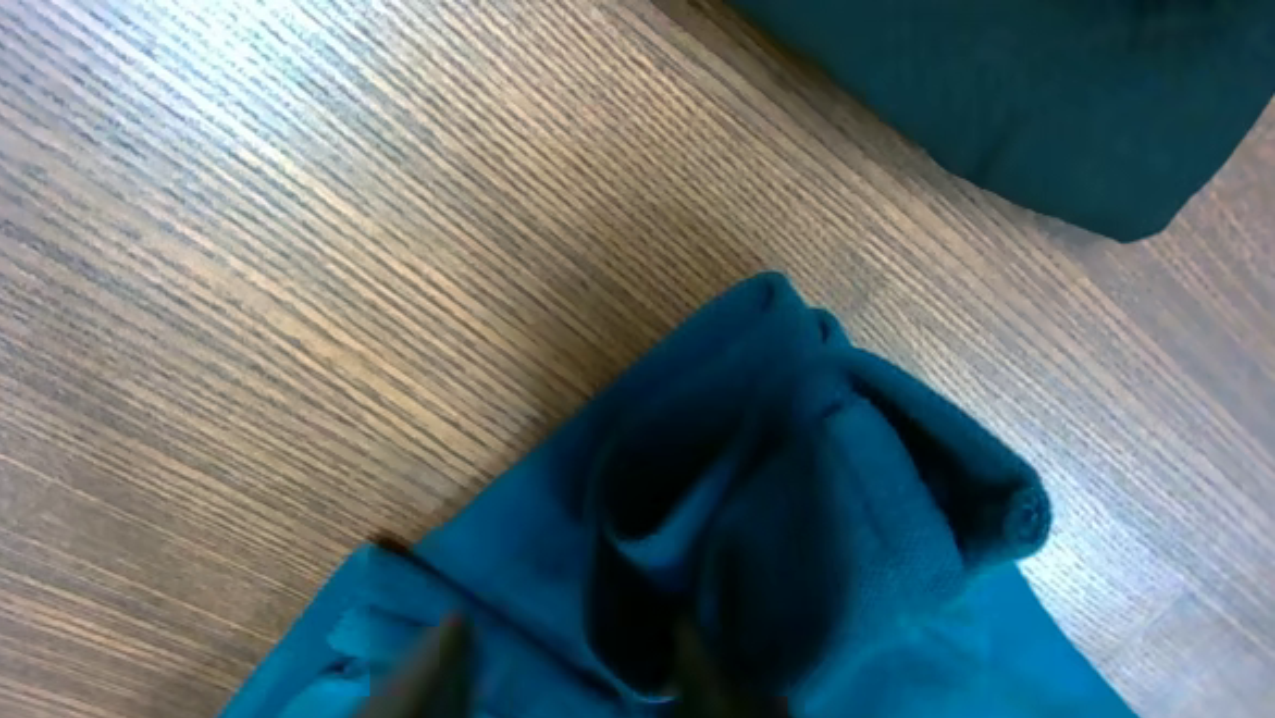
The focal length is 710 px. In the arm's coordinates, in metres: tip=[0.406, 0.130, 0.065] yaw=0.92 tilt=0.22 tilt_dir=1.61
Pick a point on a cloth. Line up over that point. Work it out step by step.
Cloth: pixel (1084, 101)
Where the gripper would land: (522, 436)
Gap right in the image ≈ 0.106 m
Gap up in the image ≈ 0.074 m
Image right, in the arm's axes = (cos(yaw), sin(yaw)) = (cos(0.92), sin(0.92)) = (0.606, 0.796)
Image up, in the arm's axes = (-sin(yaw), cos(yaw)) = (-0.796, 0.606)
Move = gap right × image right + gap up × image up = 0.106 × (0.606, 0.796) + 0.074 × (-0.796, 0.606) = (0.005, 0.129) m
Target = tip + move = (0.406, 0.130) + (0.005, 0.129) = (0.411, 0.259) m
Length of the move = √(0.005² + 0.129²) = 0.129 m
Lined up to begin with (within 0.02 m)? 0.129 ≥ 0.02, so no
